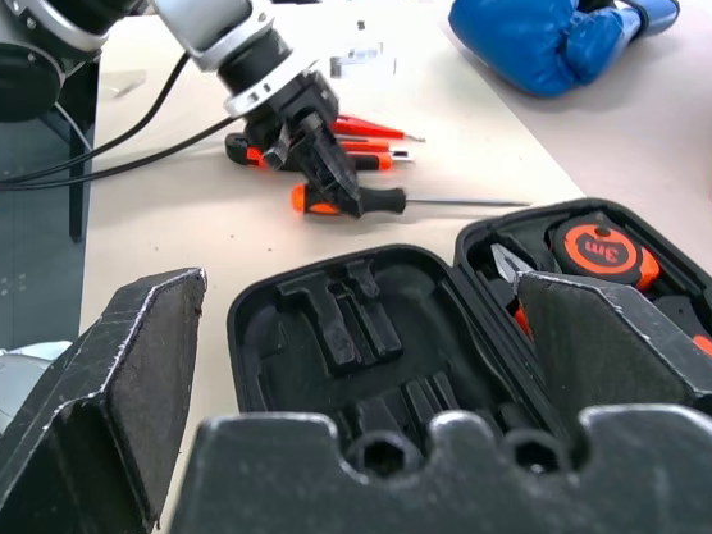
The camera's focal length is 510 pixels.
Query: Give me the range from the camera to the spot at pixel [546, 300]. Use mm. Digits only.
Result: 95
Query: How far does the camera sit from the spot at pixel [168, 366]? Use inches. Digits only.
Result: 3.0
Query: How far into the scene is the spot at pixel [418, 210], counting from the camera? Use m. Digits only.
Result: 0.390
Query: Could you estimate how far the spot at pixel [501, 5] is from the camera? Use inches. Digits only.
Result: 18.9
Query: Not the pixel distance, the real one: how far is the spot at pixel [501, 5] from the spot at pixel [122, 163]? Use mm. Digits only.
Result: 372
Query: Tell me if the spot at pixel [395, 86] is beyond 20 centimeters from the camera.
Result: Yes.
